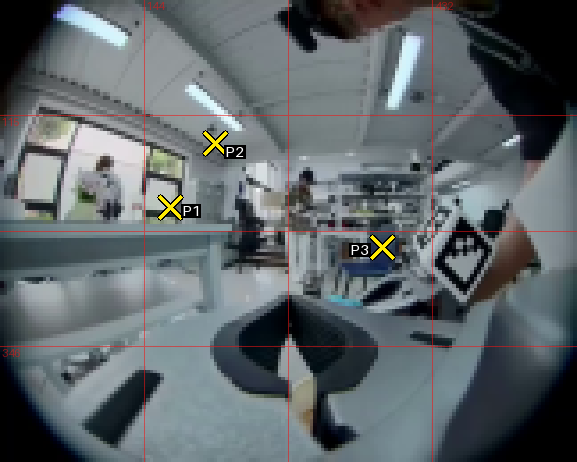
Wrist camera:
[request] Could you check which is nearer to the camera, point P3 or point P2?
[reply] point P3
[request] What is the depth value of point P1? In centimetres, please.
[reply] 268
